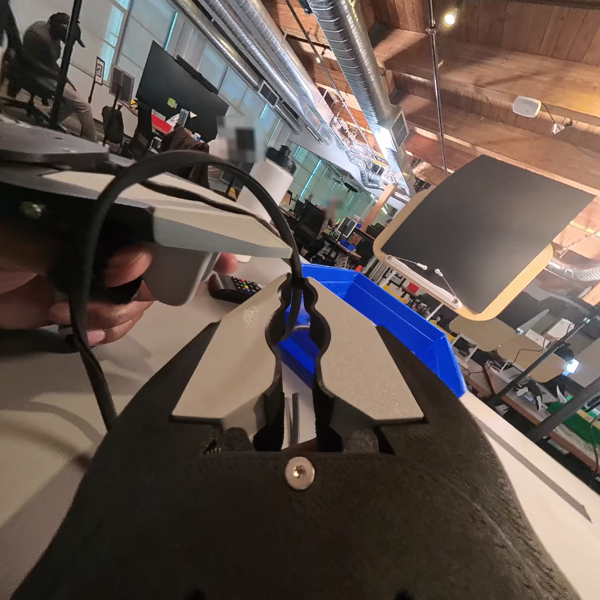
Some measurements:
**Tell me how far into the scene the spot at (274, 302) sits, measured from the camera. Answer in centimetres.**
It's about 10.8 centimetres away.

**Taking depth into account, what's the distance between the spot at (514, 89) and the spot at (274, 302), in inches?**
My estimate is 161.6 inches.

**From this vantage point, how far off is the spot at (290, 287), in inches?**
The depth is 5.2 inches.

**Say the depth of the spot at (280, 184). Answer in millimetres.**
Around 445 millimetres.

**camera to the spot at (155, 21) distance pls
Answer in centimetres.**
Roughly 466.6 centimetres from the viewpoint.

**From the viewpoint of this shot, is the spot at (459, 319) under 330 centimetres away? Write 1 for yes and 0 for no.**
1

